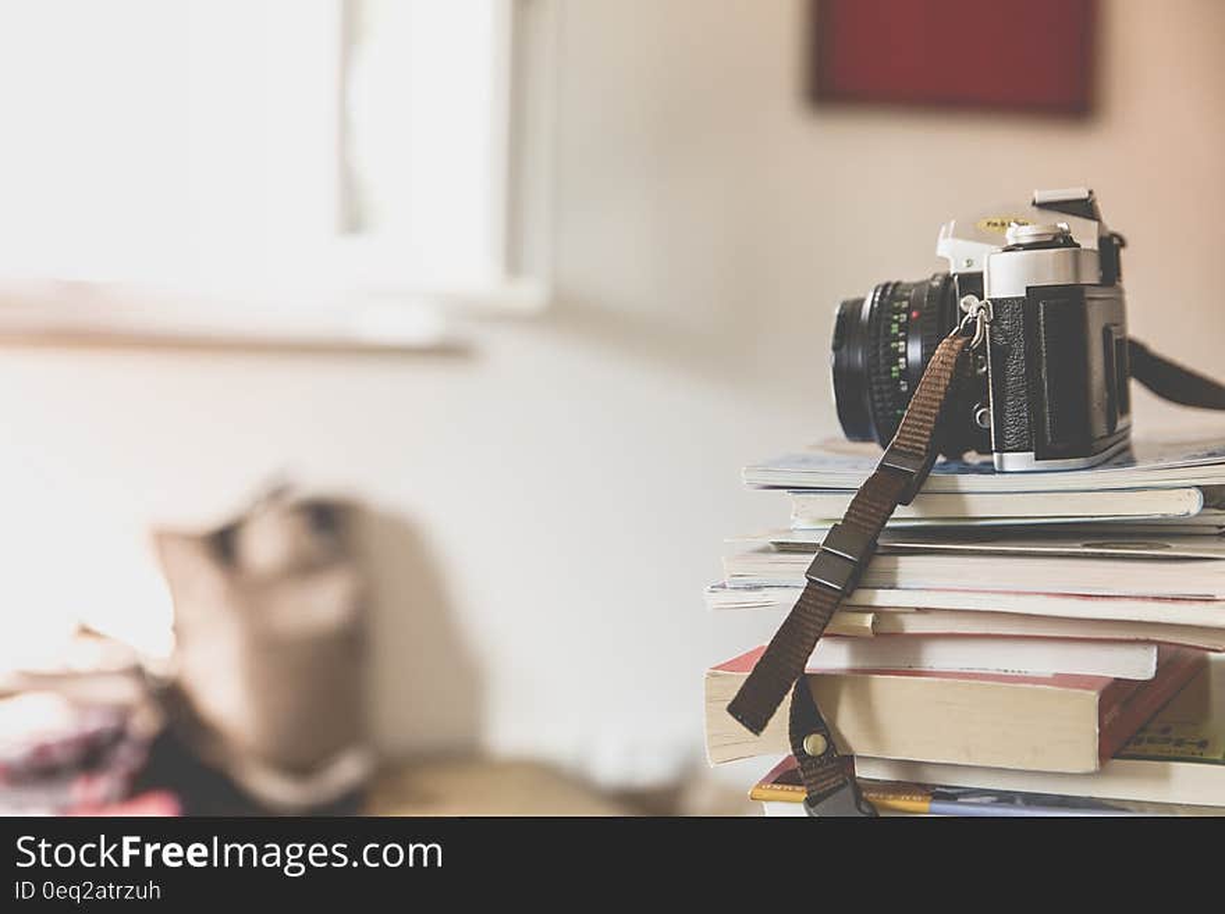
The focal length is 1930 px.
d(the white book @ (x=1012, y=508), the strap buckle @ (x=842, y=803)): 4 inches
measured depth of the white book @ (x=1012, y=508): 24 inches
distance between the vintage film camera @ (x=1025, y=344) and the camera lens @ (x=887, y=351): 2 inches
the camera lens @ (x=887, y=351) depth (from camera): 26 inches
the strap buckle @ (x=842, y=803) depth (from camera): 23 inches
